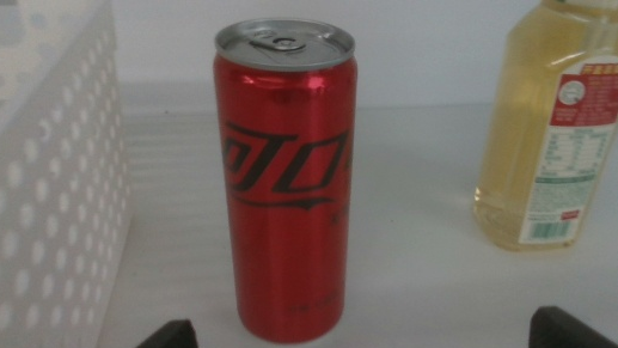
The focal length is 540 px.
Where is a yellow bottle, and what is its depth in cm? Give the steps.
Position in the image: (560, 132)
Endpoints: (494, 110), (615, 135)
Apparent span = √((615 - 494)² + (135 - 110)²) = 124 px
Physical span ≈ 6.6 cm
Depth = focal length · physical span / apparent span = 540 · 6.6 / 124 = 28.7 cm
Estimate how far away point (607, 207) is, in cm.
40.7
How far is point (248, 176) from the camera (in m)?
0.217
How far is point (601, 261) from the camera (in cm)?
35.4
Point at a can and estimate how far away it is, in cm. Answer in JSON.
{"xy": [286, 179], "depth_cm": 21.3}
